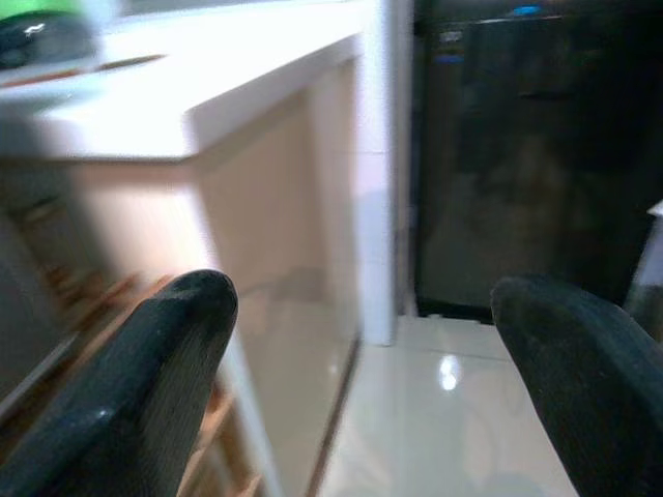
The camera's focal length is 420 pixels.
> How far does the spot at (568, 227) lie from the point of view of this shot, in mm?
It's roughly 1015 mm from the lens.
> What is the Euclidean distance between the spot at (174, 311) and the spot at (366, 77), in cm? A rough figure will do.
Close to 80 cm.
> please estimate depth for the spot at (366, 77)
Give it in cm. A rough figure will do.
Roughly 80 cm from the viewpoint.
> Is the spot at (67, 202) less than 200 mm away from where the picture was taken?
No
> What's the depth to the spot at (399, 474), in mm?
The depth is 830 mm.
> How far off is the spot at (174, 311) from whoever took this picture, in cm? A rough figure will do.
Looks like 8 cm.
